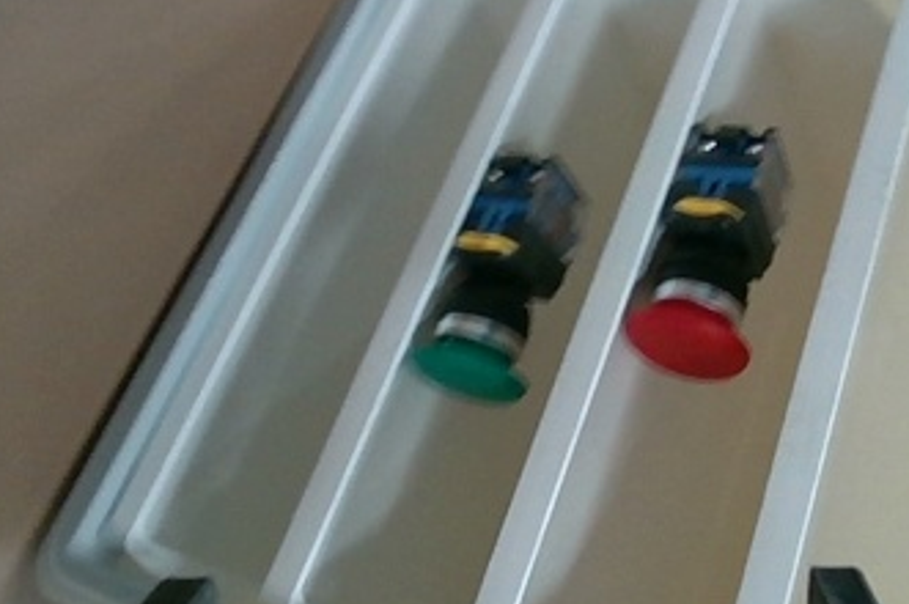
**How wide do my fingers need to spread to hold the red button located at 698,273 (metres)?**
0.035 metres

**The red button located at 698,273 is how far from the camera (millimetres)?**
316 millimetres

